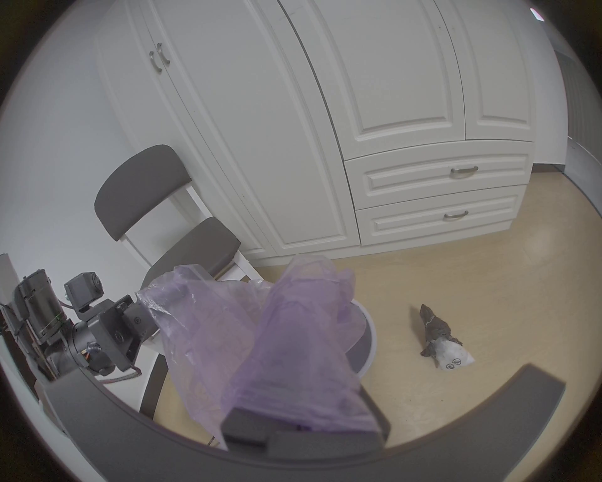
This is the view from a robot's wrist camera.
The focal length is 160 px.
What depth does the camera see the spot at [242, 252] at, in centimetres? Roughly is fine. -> Roughly 85 centimetres.
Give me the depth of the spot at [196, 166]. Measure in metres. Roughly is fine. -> About 0.52 metres.
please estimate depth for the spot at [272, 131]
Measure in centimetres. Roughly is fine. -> About 41 centimetres.
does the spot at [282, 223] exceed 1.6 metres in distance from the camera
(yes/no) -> no
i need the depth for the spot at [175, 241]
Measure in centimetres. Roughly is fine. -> About 85 centimetres from the camera.
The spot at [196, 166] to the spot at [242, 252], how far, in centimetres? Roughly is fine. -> Around 49 centimetres, point to point.
